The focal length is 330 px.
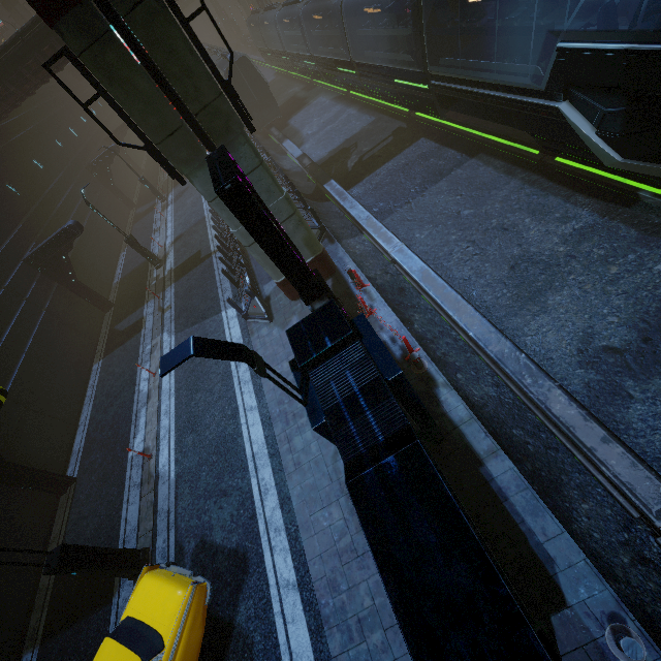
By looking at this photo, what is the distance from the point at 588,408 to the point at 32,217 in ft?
96.4

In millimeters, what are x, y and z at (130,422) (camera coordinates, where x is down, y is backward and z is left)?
(3806, -13609, 8229)

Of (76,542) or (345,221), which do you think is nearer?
(76,542)

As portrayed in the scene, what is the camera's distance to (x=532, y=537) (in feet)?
19.7

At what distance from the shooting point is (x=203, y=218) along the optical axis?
75.4ft

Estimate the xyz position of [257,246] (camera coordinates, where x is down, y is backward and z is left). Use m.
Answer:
(-2.81, -11.02, 2.43)

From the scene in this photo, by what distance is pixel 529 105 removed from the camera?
10.4 m

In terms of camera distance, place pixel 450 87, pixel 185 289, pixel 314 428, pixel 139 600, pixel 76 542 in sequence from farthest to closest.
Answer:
pixel 185 289, pixel 450 87, pixel 76 542, pixel 139 600, pixel 314 428

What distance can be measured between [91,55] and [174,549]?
1227 centimetres

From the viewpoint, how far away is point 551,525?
19.6ft

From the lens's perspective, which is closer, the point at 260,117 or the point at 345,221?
the point at 345,221

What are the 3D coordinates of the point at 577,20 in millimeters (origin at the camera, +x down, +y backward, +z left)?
(-8444, -8992, -6730)

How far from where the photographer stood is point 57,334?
1756 centimetres

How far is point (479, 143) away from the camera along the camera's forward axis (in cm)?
1507

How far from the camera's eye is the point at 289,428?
32.2 ft

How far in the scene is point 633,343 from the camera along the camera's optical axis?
791 centimetres

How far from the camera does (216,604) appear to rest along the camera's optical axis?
7.93m

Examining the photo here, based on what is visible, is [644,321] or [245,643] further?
[644,321]

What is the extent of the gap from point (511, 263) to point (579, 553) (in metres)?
8.00

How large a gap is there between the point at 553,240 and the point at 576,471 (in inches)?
278

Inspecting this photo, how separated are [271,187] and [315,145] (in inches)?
655

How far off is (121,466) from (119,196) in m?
30.7

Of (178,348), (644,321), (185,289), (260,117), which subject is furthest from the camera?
(260,117)
